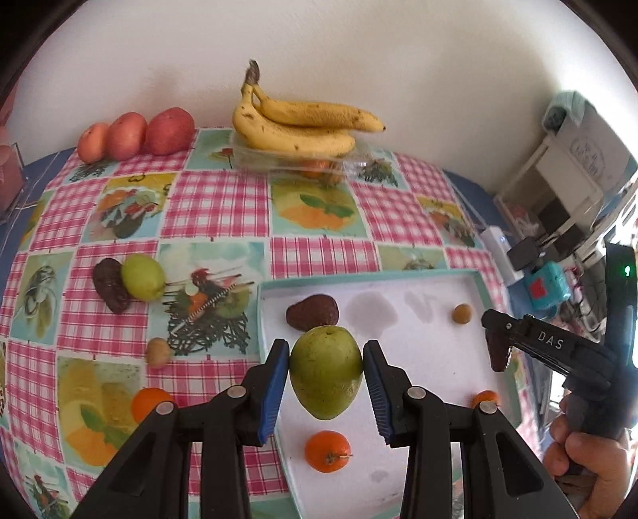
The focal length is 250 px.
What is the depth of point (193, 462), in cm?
13.5
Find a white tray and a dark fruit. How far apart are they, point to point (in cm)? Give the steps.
White tray: pixel (435, 359), depth ≈ 23.7 cm
Dark fruit: pixel (313, 313), depth ≈ 19.8 cm
Gap across the image ≈ 14.2 cm
Depth gap = 23.7 - 19.8 = 3.9 cm
Total distance = sqrt(gap across the image^2 + depth gap^2) = sqrt(14.2^2 + 3.9^2) = 14.7 cm
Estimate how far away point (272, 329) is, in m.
0.207
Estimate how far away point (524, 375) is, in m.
0.270
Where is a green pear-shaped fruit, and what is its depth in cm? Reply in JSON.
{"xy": [325, 383], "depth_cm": 10.2}
